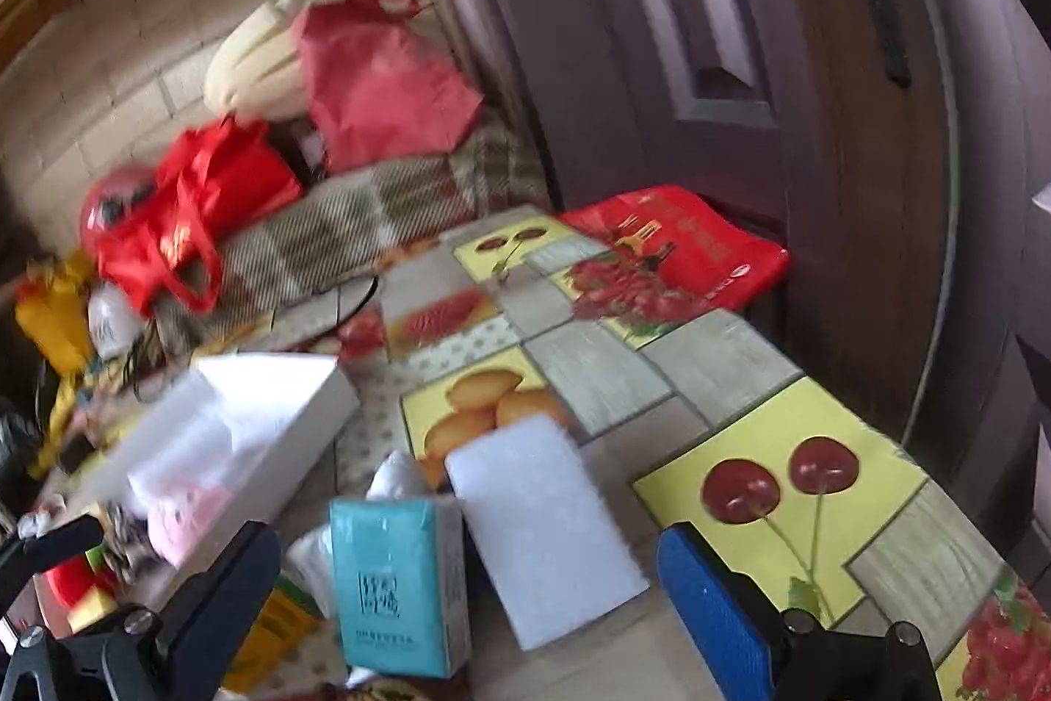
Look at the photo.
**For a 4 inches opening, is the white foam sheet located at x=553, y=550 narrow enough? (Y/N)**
Y

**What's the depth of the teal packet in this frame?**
roughly 6.1 inches

